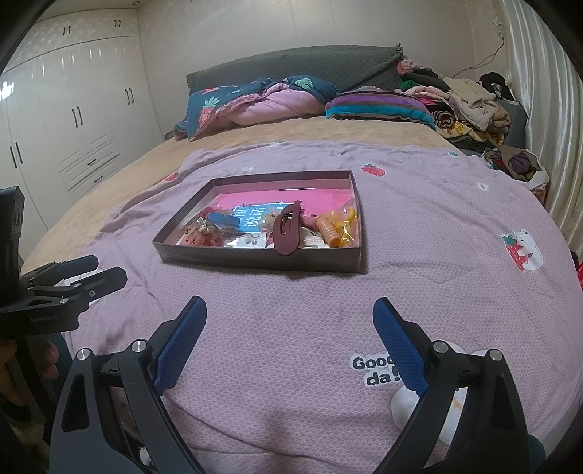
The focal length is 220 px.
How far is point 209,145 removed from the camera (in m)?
1.01

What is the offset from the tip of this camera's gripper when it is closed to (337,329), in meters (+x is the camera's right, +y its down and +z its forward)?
(0.047, 0.053, 0.077)

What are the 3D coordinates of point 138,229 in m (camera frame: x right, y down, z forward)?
(-0.342, -0.022, 0.422)

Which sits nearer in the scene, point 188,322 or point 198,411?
point 188,322

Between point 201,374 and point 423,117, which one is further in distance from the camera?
point 423,117

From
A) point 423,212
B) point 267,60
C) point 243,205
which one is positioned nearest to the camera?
point 423,212

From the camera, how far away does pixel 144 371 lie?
0.06 m

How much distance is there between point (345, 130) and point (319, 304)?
841mm

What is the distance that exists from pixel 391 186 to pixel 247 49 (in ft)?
7.70

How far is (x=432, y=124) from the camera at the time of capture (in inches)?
37.63

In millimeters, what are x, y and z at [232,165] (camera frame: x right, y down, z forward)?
(-164, -212, 604)

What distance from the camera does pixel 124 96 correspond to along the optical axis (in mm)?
1664

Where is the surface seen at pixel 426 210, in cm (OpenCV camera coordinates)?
(23.1, -4.9, 32.6)

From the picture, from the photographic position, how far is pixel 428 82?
3.799 ft

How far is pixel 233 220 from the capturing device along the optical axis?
0.33 metres

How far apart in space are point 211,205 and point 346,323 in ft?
1.20

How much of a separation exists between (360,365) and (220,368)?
13.3 cm

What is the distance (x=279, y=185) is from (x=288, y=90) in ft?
3.63

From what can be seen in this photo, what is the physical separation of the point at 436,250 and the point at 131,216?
2.067 ft

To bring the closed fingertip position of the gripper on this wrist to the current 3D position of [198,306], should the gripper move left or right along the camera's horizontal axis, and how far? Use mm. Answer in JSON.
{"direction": "left", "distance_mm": 47}

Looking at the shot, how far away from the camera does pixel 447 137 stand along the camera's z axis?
1.17 metres

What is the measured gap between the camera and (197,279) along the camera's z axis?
0.28 m

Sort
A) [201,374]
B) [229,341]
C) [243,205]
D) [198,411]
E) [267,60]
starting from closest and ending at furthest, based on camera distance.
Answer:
[198,411], [201,374], [229,341], [243,205], [267,60]

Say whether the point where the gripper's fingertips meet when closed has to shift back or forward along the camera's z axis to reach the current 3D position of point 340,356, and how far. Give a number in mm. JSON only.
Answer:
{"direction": "forward", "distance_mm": 55}

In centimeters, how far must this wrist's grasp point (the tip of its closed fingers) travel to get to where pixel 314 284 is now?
12.3

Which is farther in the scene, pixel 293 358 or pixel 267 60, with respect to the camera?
pixel 267 60

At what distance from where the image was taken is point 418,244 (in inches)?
10.64
